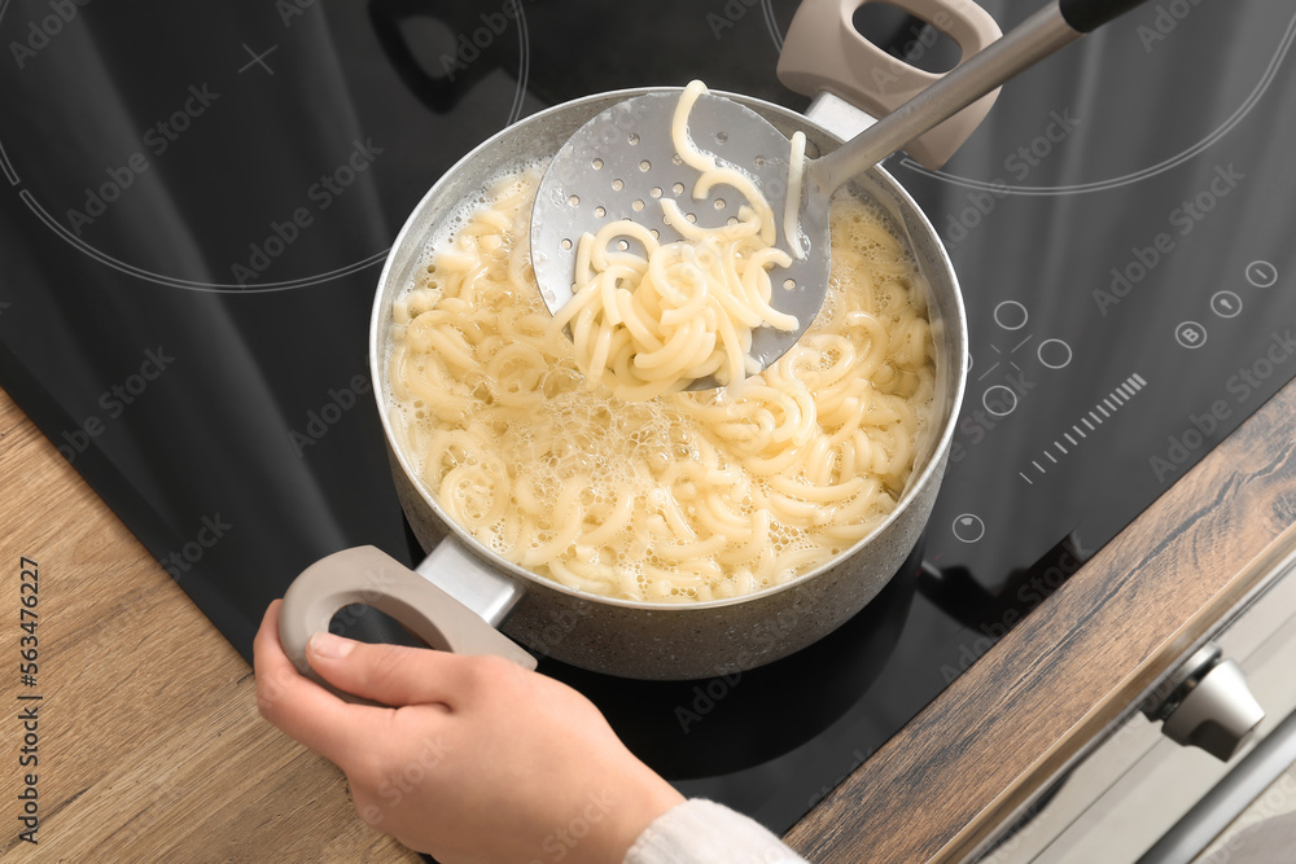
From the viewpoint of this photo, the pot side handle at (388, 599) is 44.8 cm away.
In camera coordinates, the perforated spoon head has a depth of 54.4 cm.
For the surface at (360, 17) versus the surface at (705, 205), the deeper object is the surface at (360, 17).
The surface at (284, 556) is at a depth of 54.4 cm.
